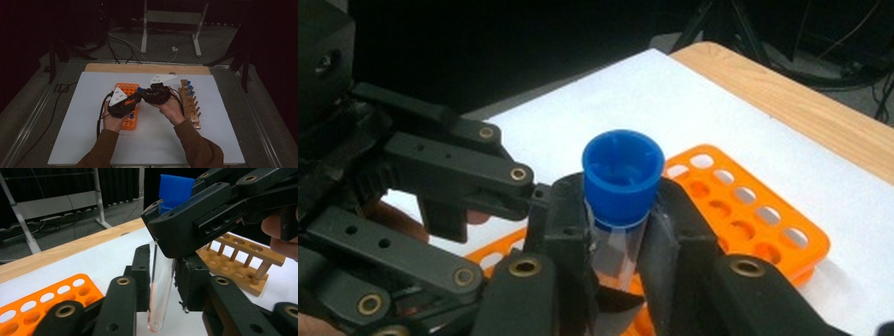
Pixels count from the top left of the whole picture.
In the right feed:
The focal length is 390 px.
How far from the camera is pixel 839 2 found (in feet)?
4.24

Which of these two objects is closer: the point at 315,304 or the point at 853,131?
the point at 315,304

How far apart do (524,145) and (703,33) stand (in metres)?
1.27

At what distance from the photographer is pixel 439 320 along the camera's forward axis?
0.09 metres

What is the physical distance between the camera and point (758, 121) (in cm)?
41.9

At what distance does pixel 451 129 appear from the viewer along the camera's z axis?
144mm

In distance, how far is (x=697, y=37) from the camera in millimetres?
1506

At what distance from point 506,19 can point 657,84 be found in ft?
2.08

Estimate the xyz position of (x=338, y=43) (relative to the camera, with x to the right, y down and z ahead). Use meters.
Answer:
(-0.079, -0.038, 0.116)

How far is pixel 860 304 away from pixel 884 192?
0.11 m

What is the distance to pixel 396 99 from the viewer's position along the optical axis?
144 millimetres

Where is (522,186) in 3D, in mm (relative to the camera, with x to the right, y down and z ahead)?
(-25, 6, 130)

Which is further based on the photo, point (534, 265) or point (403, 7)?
point (403, 7)

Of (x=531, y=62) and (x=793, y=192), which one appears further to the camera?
(x=531, y=62)

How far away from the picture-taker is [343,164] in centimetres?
11.6

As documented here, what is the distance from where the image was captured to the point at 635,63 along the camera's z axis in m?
0.53

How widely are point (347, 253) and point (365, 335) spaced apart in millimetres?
58
